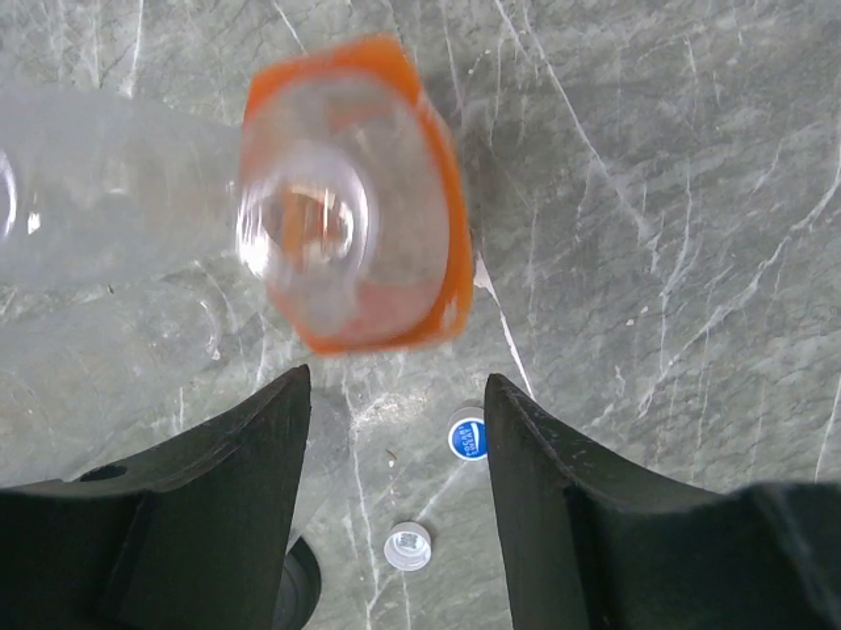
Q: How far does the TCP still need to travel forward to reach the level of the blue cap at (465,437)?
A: 6.2 cm
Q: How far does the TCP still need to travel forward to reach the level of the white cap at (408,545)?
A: 2.2 cm
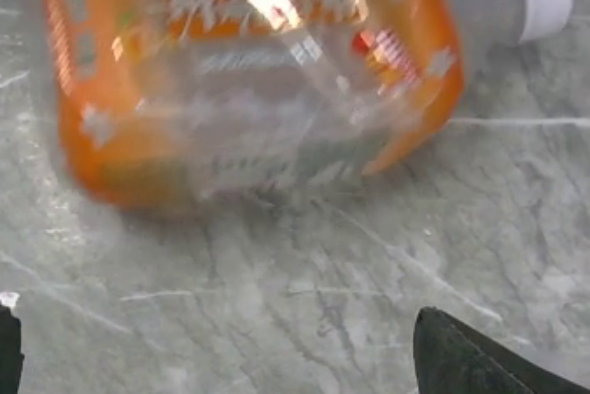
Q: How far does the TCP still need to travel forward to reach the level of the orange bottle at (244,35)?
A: 12.1 cm
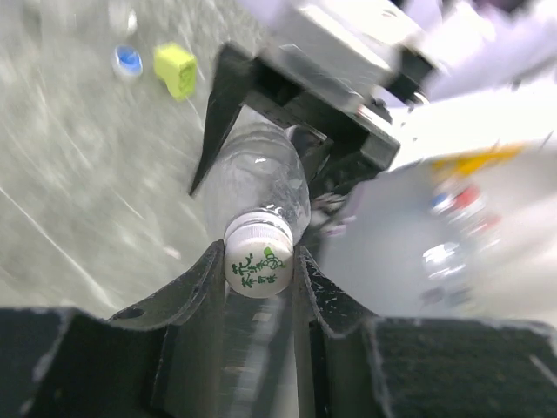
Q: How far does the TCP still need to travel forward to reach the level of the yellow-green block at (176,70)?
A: 29.6 cm
